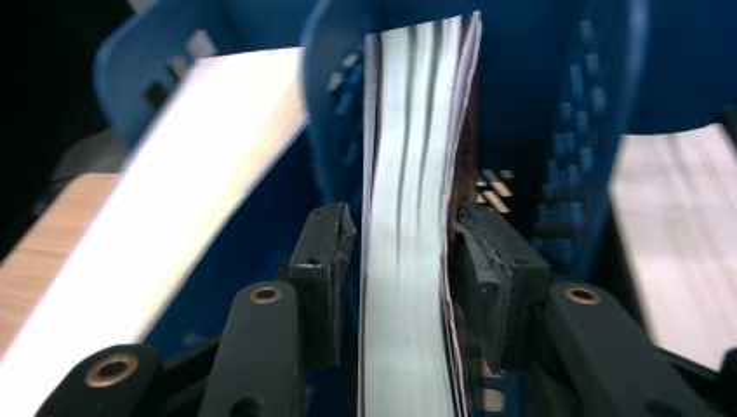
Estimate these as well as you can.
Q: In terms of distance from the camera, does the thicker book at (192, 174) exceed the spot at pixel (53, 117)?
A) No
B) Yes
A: A)
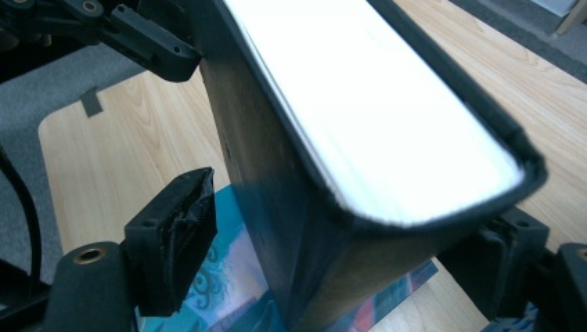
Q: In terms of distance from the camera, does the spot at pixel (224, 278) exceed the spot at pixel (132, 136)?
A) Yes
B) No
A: B)
